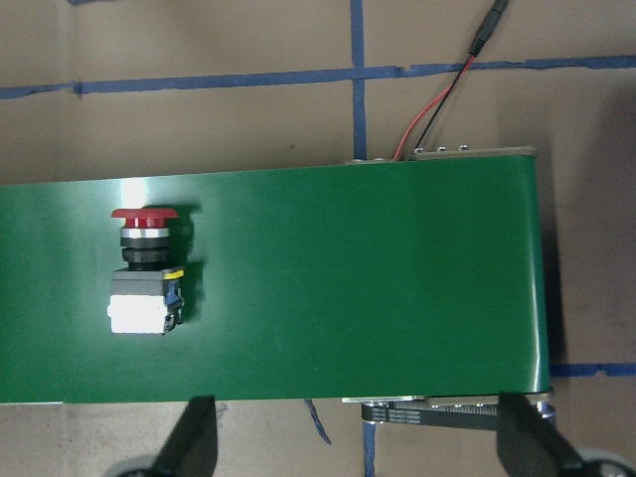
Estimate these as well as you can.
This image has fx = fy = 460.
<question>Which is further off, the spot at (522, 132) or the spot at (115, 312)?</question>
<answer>spot at (522, 132)</answer>
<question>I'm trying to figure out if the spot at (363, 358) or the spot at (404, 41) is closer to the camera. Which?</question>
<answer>spot at (363, 358)</answer>
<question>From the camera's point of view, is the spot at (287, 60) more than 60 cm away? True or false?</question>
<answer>false</answer>
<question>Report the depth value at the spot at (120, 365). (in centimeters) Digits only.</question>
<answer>30.4</answer>
